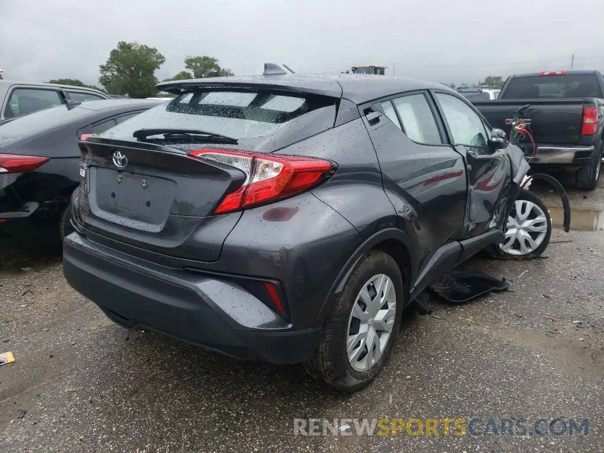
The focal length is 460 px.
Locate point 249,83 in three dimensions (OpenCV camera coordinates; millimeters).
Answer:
(-274, -748, 2439)

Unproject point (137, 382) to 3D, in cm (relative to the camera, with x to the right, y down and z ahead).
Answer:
(-92, 88, 262)

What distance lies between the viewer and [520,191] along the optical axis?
4.33 meters

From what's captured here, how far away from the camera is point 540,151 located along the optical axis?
6820 millimetres

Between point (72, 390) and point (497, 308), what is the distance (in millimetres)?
2930

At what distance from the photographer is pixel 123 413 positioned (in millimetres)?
2365

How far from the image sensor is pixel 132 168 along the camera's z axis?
7.37 ft

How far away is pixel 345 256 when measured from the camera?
2.11 meters

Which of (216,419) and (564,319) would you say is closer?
(216,419)

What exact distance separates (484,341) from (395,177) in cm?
136

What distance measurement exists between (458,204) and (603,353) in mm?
1276

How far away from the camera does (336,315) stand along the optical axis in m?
2.15

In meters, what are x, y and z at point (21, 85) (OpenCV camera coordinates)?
(-3.54, -1.77, 5.86)

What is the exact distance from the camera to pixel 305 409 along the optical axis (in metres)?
2.41

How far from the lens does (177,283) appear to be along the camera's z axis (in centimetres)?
200

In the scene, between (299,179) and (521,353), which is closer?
(299,179)

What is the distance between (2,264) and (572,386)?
4756 mm

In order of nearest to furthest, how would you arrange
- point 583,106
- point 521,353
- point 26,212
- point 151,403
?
point 151,403
point 521,353
point 26,212
point 583,106

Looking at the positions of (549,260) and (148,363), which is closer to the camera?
(148,363)

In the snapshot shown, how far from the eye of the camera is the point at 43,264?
440 centimetres

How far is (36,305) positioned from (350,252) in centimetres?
275

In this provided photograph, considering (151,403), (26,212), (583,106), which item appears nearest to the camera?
(151,403)

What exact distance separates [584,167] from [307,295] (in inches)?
273
